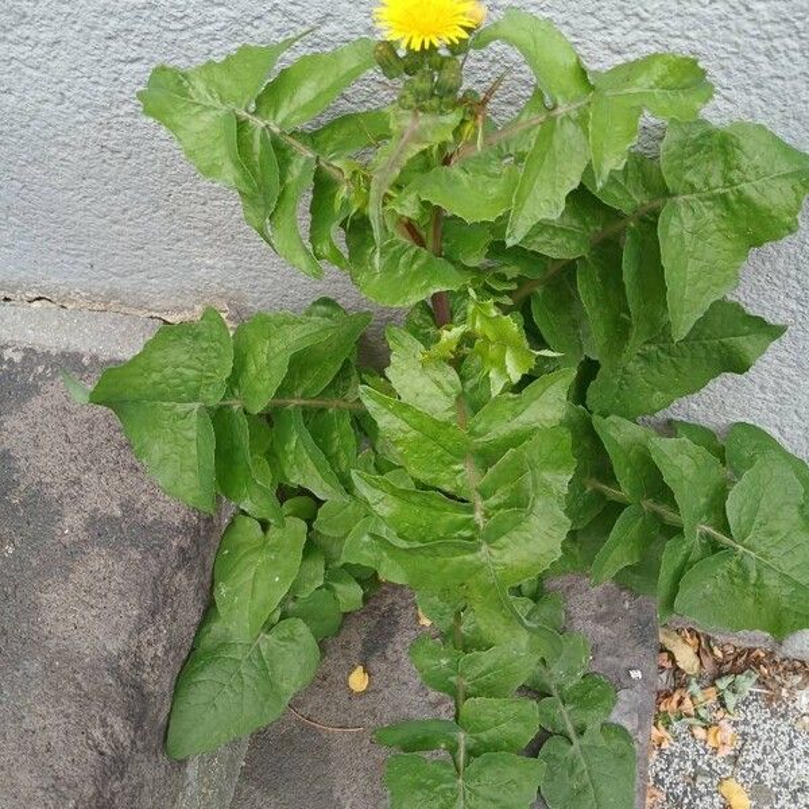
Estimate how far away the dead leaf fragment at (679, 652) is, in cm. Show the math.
Edge pixels: (662, 627), (698, 674)
Physical span: about 3.2 cm
Span in the image = sqrt((698 - 662)^2 + (674 - 627)^2) = 59 px
Focal length: about 1120 px
Distance = focal length * physical span / span in the image = 1120 * 3.2 / 59 = 60.7 cm
